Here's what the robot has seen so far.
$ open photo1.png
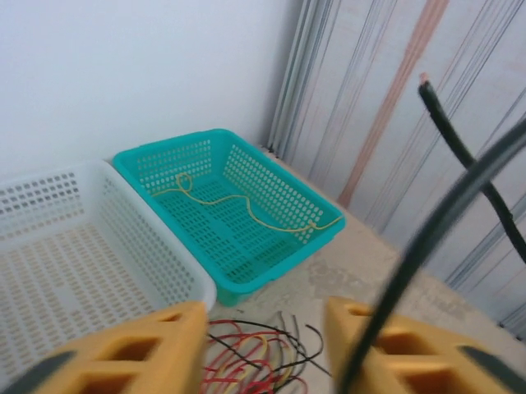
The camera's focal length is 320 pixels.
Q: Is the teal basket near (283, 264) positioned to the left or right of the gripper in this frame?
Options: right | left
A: right
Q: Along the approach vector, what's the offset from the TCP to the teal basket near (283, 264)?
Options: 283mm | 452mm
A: 283mm
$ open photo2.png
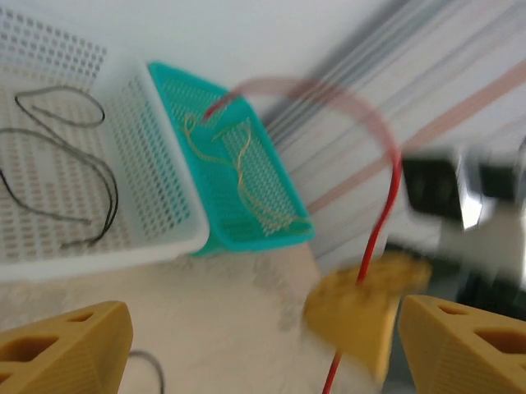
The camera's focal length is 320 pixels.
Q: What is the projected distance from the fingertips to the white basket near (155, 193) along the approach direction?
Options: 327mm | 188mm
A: 327mm
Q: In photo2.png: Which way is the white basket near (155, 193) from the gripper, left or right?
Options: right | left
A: left
